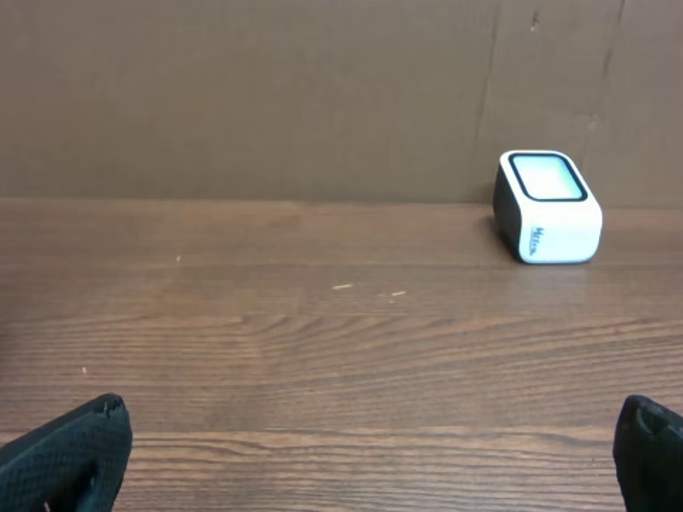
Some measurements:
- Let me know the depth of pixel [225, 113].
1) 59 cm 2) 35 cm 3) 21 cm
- 1
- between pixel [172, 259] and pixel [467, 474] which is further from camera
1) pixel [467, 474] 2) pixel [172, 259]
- 2
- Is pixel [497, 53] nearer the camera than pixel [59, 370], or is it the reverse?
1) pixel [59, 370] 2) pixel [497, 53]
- 1
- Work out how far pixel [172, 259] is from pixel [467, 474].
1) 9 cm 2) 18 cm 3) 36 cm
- 3
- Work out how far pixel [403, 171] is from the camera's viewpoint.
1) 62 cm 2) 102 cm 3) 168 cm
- 1
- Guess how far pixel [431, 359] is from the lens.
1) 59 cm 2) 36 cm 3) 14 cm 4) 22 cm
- 2
